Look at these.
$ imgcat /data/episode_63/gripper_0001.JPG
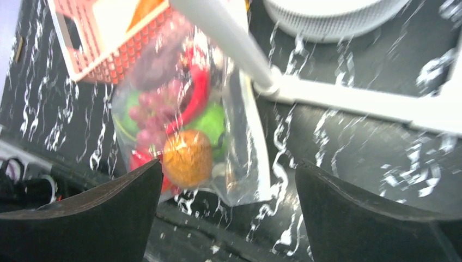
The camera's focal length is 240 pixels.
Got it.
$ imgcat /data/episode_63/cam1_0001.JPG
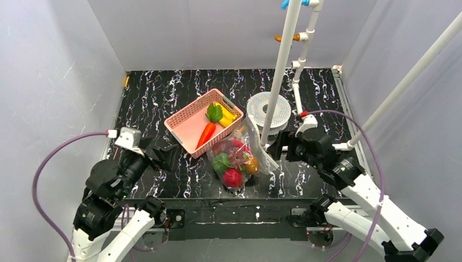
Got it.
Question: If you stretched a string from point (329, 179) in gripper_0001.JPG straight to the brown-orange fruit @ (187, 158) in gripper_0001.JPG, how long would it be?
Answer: 16.3 centimeters

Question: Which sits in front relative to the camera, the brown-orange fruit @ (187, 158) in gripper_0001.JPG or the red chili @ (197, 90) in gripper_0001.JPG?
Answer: the brown-orange fruit

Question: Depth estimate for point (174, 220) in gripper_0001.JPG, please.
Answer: 37.7 centimeters

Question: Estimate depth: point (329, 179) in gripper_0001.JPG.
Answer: 10.6 centimeters

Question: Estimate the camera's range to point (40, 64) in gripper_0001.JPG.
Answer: 54.2 centimeters

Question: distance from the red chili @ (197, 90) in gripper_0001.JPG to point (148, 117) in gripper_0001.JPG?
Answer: 6.7 centimeters

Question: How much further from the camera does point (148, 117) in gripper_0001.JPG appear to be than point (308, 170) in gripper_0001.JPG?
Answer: 15.9 centimeters

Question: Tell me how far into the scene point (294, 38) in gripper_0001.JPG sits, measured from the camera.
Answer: 31.9 centimeters

